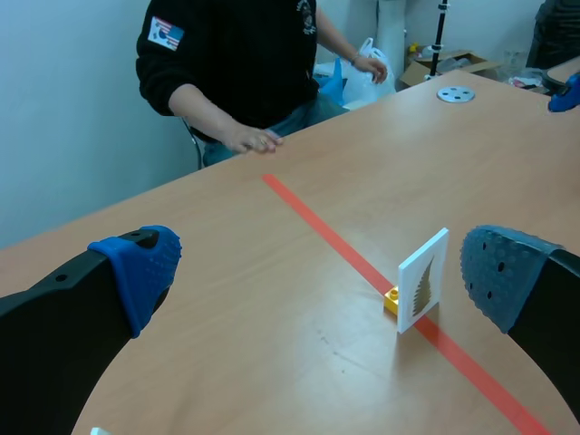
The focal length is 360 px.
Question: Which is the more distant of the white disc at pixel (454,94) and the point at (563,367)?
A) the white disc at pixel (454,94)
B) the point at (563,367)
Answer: A

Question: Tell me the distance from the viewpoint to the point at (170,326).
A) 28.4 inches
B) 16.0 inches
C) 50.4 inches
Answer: B

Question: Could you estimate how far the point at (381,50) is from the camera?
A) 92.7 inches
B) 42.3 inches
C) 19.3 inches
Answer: A

